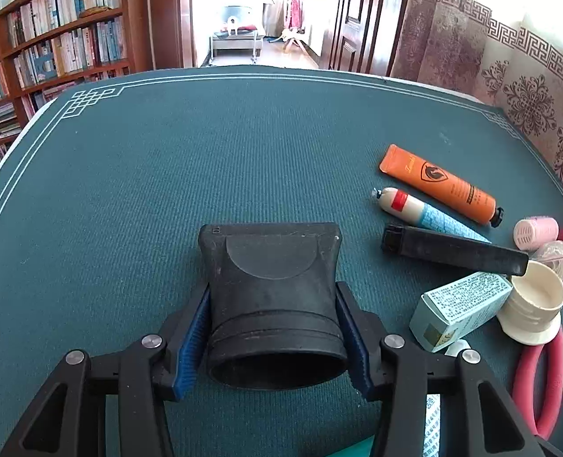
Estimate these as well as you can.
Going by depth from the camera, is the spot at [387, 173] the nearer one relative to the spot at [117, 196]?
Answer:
Nope
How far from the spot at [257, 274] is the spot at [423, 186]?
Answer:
15.6 cm
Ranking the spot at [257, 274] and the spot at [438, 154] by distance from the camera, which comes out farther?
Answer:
The spot at [438, 154]
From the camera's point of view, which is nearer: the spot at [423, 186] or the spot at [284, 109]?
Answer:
The spot at [423, 186]
